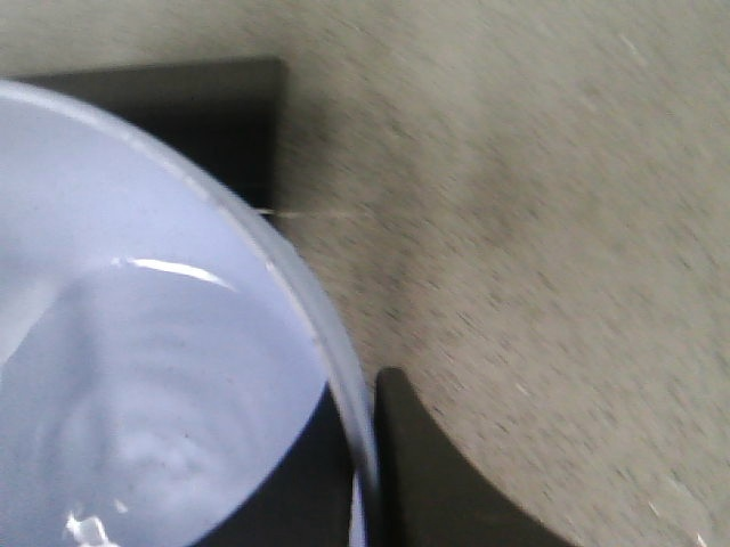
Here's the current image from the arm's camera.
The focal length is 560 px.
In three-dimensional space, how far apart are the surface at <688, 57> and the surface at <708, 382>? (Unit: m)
0.174 m.
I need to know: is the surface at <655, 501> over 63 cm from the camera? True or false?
False.
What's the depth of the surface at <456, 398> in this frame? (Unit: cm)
29.0 cm.
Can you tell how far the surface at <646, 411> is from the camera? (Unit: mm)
270 mm.
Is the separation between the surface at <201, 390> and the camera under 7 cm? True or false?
False.
